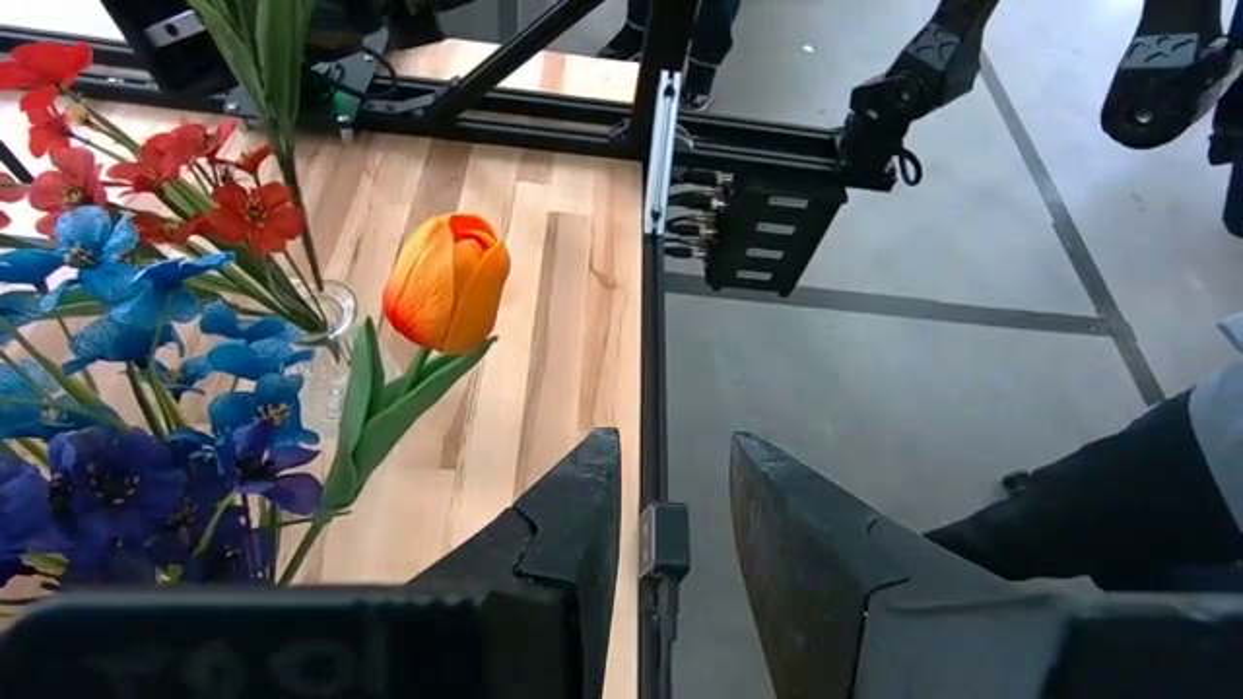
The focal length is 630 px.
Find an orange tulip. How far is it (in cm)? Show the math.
Location: (451, 270)
Opposite edges: (425, 347), (470, 214)
Apparent span = √((470 - 425)² + (347 - 214)²) = 140 px
Physical span ≈ 4.2 cm
Distance = focal length × physical span / apparent span = 630 × 4.2 / 140 = 18.9 cm
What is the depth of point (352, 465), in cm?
22.3
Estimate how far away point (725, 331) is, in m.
1.763
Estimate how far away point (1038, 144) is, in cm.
253.2
